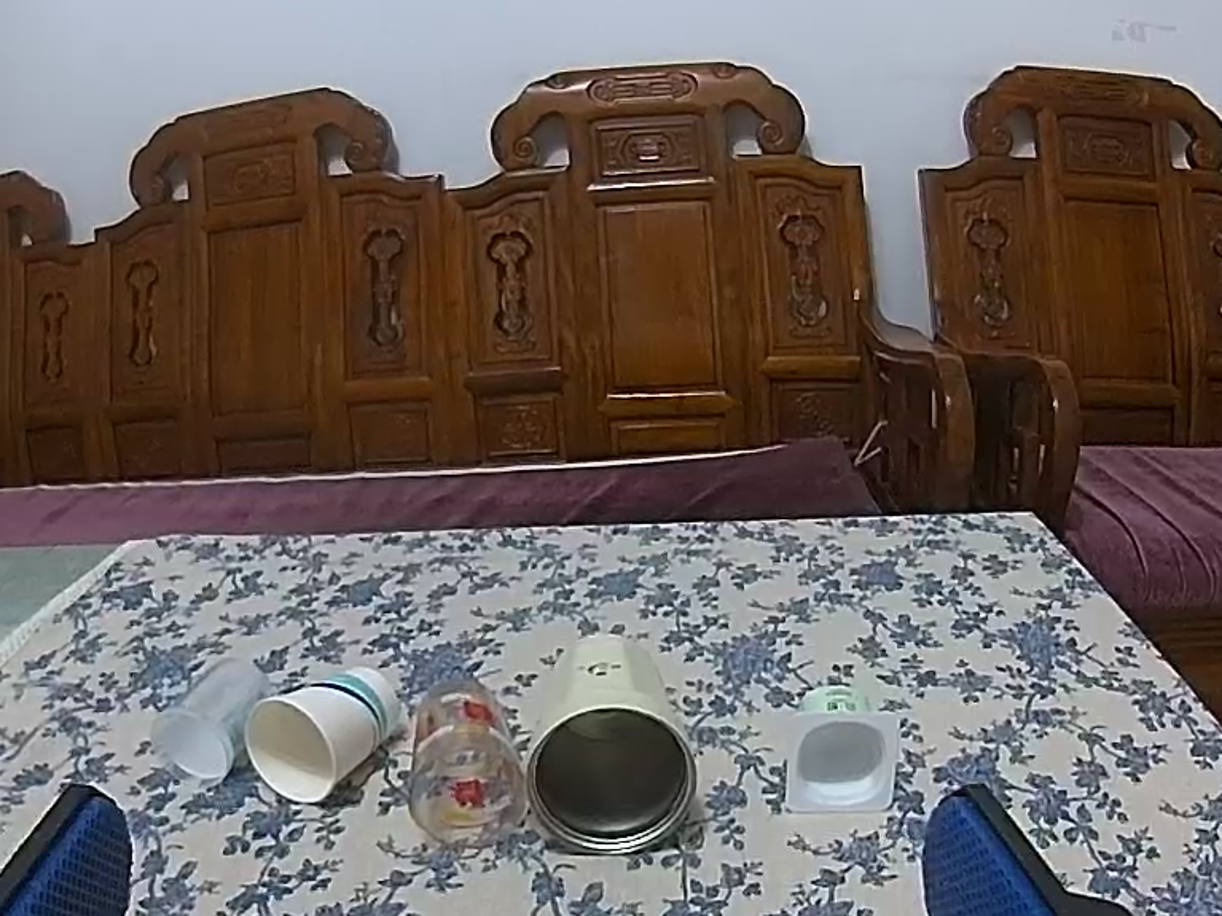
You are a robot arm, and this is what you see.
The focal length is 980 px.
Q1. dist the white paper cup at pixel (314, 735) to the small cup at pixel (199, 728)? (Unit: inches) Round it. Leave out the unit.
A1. 4

